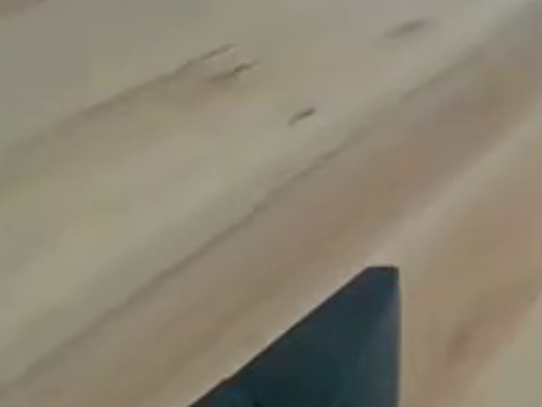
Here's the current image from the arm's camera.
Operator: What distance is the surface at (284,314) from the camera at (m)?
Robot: 0.237 m
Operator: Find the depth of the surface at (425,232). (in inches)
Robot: 10.7 in
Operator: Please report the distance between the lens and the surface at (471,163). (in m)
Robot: 0.299 m
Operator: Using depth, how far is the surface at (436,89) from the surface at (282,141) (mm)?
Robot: 73 mm
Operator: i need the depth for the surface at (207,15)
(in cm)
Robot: 31.5 cm
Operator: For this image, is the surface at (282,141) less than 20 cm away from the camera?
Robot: no
